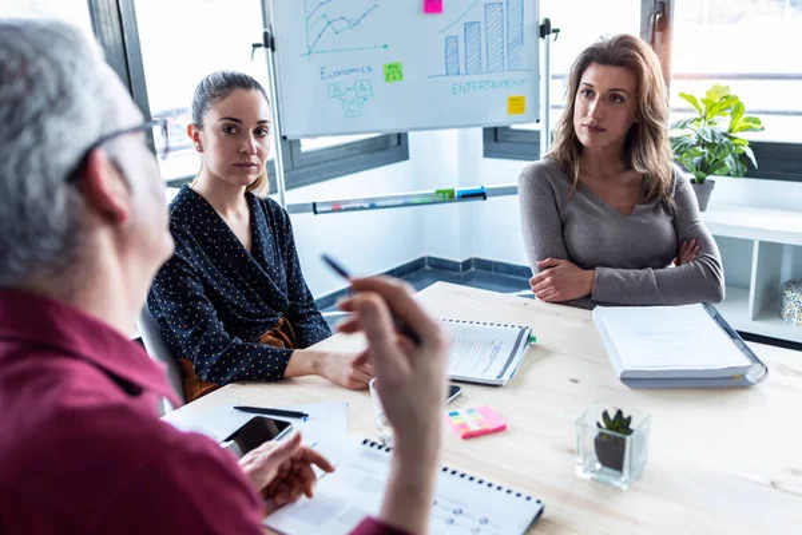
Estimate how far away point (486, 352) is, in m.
1.440
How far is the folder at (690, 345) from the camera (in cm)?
135.6
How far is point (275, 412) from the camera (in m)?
1.241
